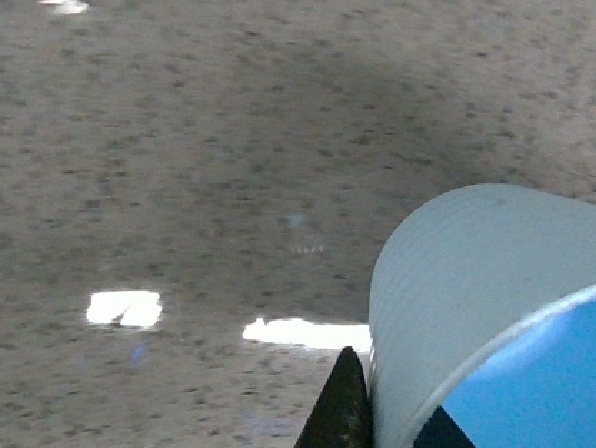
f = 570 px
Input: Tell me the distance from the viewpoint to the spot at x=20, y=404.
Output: 165 millimetres
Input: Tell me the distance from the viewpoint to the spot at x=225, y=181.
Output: 169 millimetres
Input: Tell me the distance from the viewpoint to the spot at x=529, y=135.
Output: 183 millimetres
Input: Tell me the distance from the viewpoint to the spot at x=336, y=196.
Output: 175 millimetres
